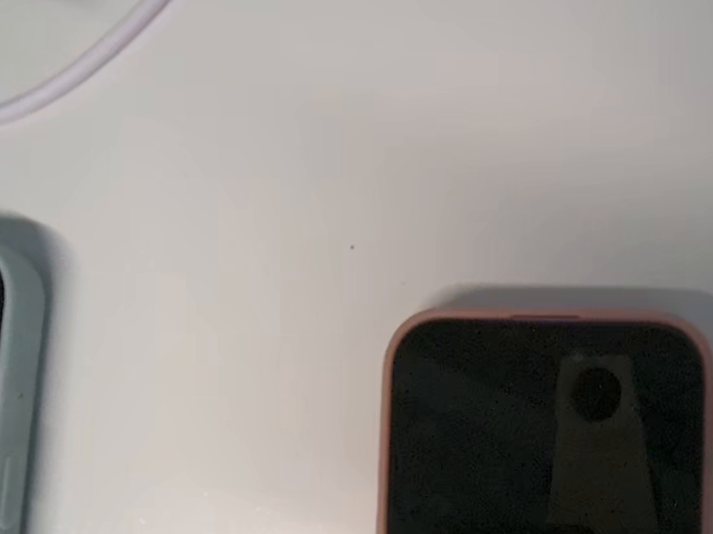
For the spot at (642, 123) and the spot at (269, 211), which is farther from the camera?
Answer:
spot at (269, 211)
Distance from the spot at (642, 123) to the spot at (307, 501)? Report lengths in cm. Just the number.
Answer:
11.8
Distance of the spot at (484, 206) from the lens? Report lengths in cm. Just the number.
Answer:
16.2
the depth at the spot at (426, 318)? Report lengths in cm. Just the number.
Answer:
15.3
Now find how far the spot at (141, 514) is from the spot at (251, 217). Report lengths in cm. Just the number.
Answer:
7.6
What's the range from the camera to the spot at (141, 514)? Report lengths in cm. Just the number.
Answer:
17.8
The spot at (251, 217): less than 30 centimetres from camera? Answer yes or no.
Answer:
yes
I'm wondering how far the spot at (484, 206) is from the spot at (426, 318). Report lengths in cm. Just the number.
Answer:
3.0
